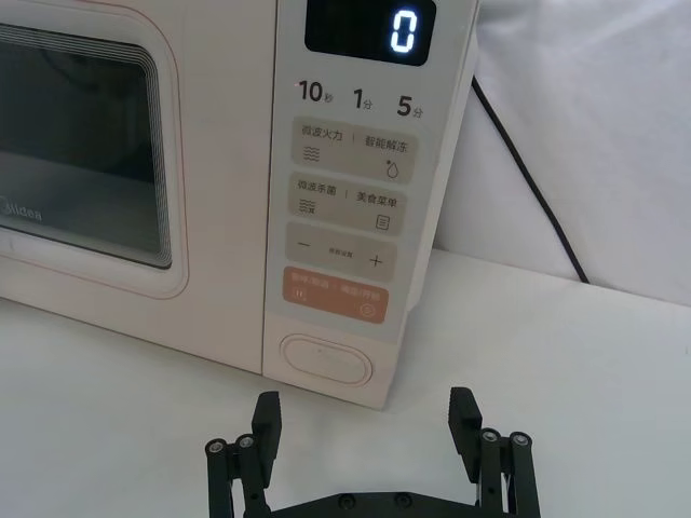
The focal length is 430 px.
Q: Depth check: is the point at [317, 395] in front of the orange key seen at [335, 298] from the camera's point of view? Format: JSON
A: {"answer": false}
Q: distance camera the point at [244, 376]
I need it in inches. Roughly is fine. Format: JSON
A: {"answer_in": 12}
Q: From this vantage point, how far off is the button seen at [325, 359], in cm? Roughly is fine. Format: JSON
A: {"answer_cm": 26}
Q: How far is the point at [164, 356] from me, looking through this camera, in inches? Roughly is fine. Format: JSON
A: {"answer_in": 12}
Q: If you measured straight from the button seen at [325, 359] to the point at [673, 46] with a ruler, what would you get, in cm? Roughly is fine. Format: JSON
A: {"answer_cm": 41}
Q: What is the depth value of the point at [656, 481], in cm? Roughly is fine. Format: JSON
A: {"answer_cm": 25}
